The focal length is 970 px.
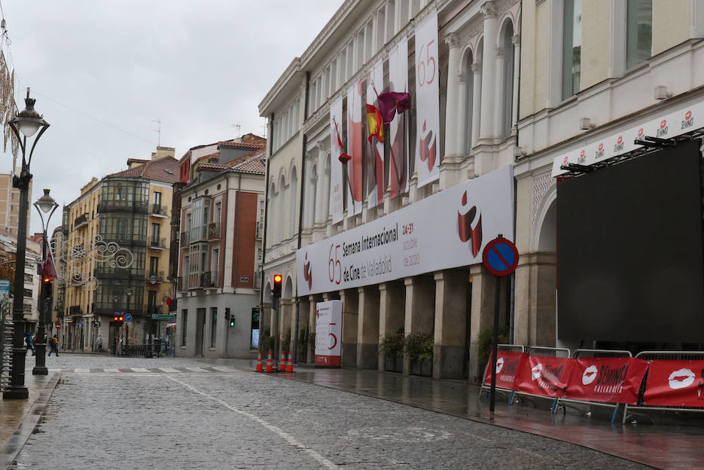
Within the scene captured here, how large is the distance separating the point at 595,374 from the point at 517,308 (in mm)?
7756

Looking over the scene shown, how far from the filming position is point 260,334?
5150cm

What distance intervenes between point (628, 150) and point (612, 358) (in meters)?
4.90

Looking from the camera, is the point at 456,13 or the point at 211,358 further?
the point at 211,358

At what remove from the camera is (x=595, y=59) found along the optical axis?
2116 centimetres

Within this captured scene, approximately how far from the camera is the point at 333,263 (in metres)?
42.2

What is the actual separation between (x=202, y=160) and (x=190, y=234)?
6176mm

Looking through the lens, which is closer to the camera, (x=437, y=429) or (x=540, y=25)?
(x=437, y=429)

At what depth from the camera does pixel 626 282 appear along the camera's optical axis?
18127mm

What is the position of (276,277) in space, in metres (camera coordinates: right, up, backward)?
(-2.57, -1.46, -33.32)

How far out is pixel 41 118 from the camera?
60.2 feet

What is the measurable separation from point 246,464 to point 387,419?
555 centimetres

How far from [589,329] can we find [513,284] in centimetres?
479

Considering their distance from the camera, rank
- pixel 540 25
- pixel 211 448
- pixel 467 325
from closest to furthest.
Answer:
pixel 211 448 → pixel 540 25 → pixel 467 325

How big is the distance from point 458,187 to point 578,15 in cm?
720

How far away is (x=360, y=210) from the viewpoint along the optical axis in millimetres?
39049

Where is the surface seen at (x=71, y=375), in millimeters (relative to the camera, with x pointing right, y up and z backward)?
(-7846, -3931, -27303)

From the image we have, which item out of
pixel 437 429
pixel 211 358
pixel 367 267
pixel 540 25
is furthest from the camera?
pixel 211 358

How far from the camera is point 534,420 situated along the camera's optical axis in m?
14.8

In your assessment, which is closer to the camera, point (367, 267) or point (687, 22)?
point (687, 22)

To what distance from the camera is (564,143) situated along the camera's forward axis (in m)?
22.2

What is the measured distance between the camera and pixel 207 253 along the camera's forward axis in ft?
240

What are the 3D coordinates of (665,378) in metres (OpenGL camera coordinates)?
(4.73, -2.16, -14.45)
